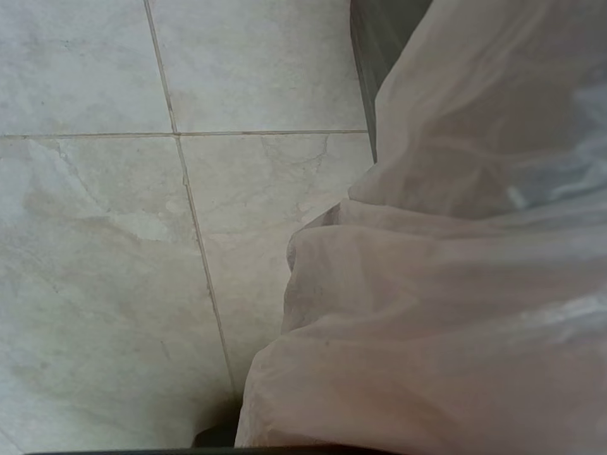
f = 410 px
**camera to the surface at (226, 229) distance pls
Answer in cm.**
38.1

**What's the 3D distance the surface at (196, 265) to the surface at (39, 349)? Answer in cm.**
22.0

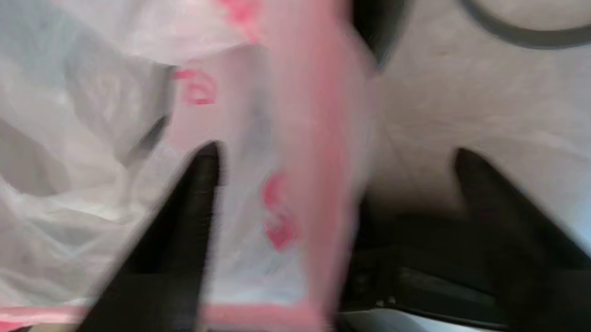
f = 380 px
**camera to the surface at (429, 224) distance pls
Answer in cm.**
59.3

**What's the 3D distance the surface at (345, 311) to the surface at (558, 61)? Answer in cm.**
37.3

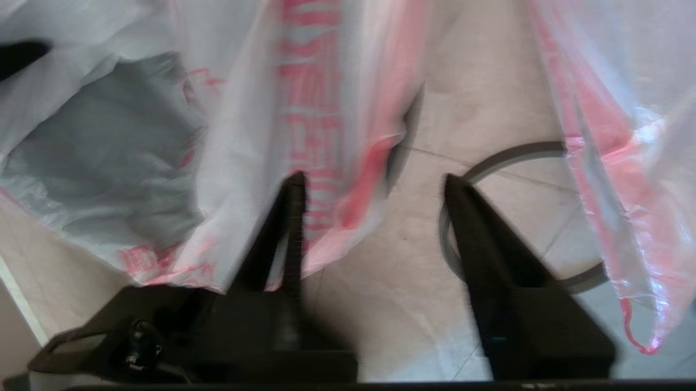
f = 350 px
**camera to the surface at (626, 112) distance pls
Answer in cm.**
24.9

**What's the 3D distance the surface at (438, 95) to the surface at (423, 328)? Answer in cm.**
43.6

